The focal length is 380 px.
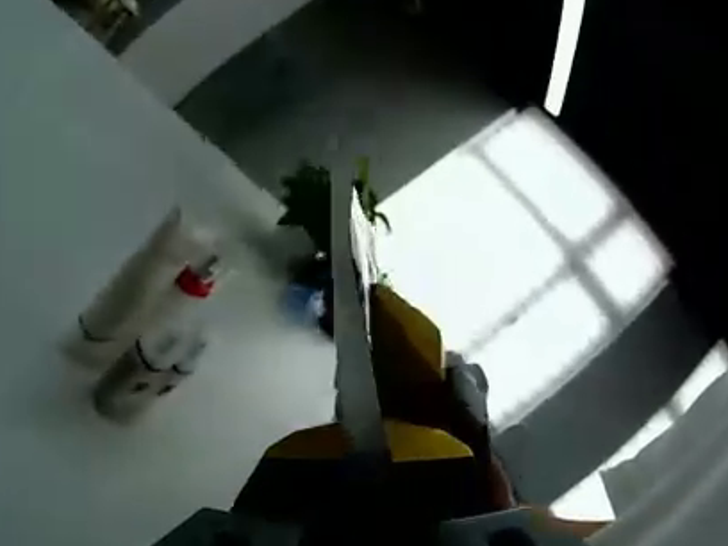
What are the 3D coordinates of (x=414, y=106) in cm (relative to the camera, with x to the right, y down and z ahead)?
(39.5, -127.1, 267.2)

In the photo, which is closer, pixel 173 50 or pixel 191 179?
pixel 191 179

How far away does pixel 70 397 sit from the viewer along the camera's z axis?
0.749 ft

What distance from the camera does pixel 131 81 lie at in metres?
0.839

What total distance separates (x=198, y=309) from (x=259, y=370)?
0.459ft

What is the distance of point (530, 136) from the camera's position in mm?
2486

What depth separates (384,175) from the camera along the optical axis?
2.612 m

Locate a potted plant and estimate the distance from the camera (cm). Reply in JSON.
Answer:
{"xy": [320, 206], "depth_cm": 105.0}

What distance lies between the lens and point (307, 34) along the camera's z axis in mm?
2989

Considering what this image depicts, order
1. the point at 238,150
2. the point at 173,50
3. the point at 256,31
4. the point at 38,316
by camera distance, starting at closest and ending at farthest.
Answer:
the point at 38,316 < the point at 173,50 < the point at 256,31 < the point at 238,150

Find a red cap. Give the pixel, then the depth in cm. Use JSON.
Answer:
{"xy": [195, 282], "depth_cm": 30.2}

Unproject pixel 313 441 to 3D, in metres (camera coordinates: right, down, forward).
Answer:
(-0.014, 0.046, 0.094)

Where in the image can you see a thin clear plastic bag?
[348, 304]

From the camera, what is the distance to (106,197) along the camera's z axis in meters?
0.453

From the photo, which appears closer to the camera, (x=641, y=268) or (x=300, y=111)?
(x=641, y=268)

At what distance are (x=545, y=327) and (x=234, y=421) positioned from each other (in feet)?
7.347

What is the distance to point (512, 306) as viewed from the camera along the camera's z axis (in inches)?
90.61

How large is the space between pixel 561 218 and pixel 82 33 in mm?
2727

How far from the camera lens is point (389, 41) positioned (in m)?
2.830

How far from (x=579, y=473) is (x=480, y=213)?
1908 mm
